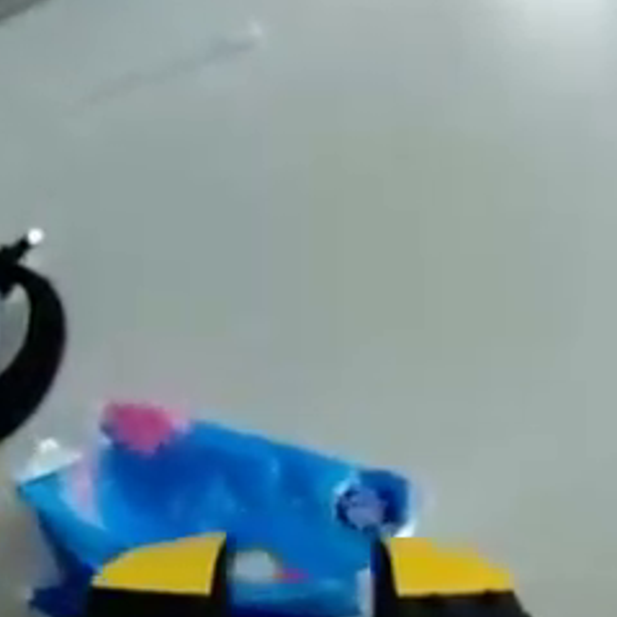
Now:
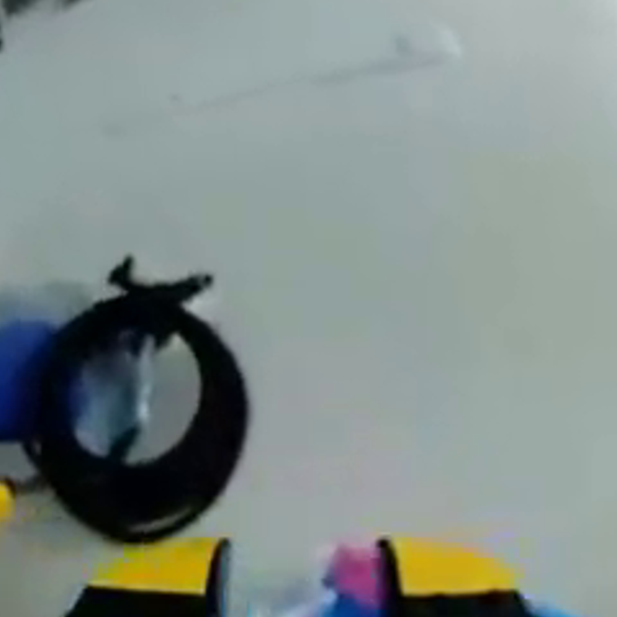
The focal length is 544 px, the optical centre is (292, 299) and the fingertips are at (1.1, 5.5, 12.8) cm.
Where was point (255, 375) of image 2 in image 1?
[76, 311]
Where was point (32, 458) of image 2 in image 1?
out of view
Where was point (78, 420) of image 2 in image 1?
out of view
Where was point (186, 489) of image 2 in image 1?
[12, 404]
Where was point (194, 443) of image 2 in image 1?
[24, 363]
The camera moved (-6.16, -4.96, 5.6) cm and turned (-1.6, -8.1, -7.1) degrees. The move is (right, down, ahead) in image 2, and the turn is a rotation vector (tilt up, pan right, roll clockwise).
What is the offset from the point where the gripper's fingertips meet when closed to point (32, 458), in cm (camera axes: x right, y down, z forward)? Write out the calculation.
Match in image 1: out of view, so can't triangulate
Depth by eye ≈ 22.4 cm
Right of the camera ≈ -12.1 cm
Down from the camera ≈ 7.4 cm
Offset = (right, down, depth) - fingertips = (-12.1, 7.4, 22.4) - (1.1, 5.5, 12.8) = (-13.2, 1.9, 9.6) cm
If I closed now, would that point be between the fingertips? no
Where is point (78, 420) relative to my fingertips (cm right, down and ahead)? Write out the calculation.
Match in image 1: out of view, so can't triangulate
Depth by eye ≈ 23.5 cm
Right of the camera ≈ -10.0 cm
Down from the camera ≈ 5.6 cm
Offset = (right, down, depth) - fingertips = (-10.0, 5.6, 23.5) - (1.1, 5.5, 12.8) = (-11.1, 0.1, 10.7) cm
If I closed now, would that point be between the fingertips? no
